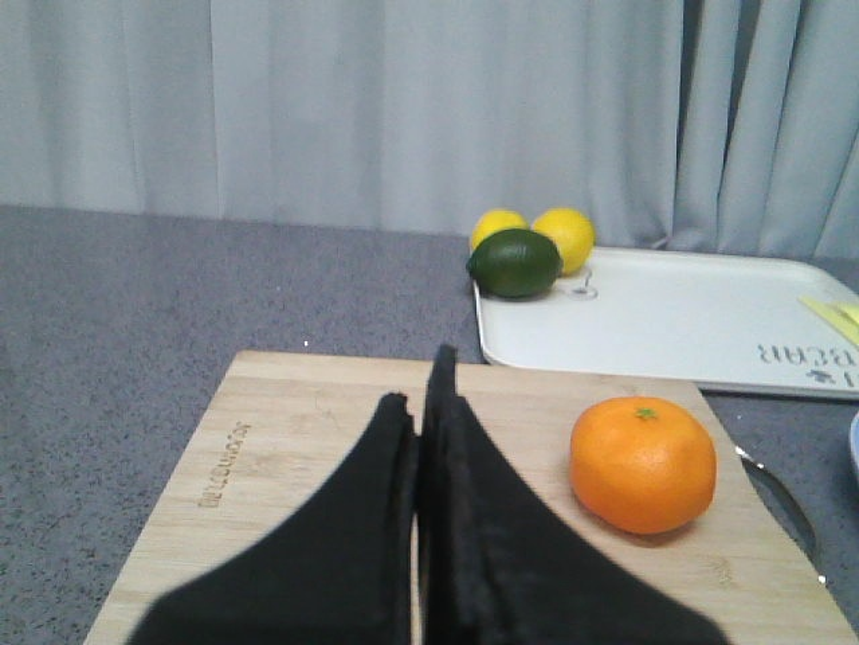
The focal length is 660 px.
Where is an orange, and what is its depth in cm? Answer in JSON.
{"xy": [642, 456], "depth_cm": 32.3}
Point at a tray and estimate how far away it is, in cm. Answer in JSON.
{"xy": [722, 323], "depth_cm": 60.2}
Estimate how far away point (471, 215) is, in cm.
77.4
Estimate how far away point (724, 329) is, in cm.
58.8
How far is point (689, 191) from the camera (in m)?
0.750
